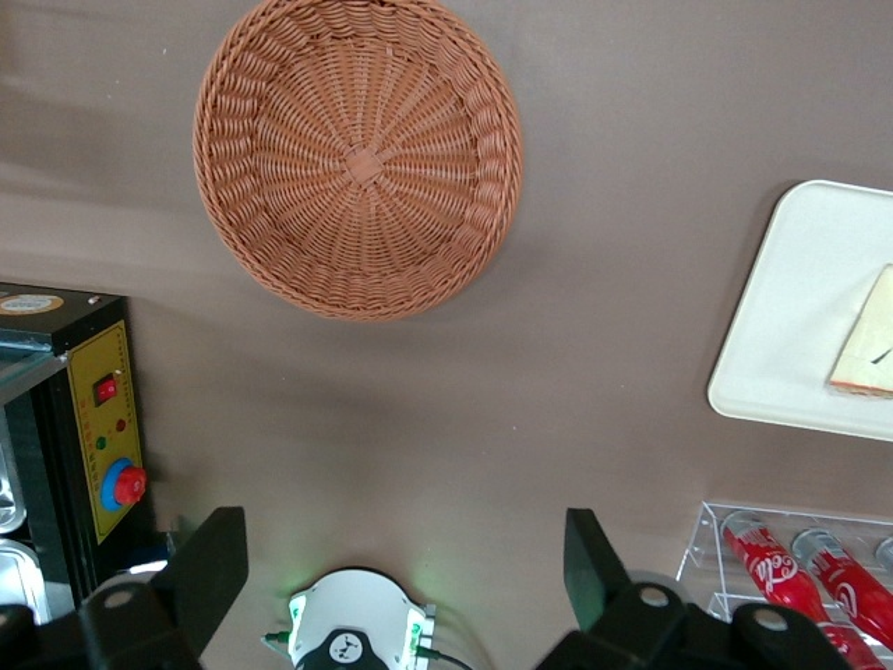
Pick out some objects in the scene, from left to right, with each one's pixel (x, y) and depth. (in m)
black and yellow machine: [77, 512]; 0.546 m
round wicker basket: [360, 159]; 0.523 m
clear plastic container: [716, 581]; 0.719 m
red soda bottle: [768, 563]; 0.600 m
white rectangular tray: [823, 250]; 0.553 m
red soda bottle: [860, 595]; 0.593 m

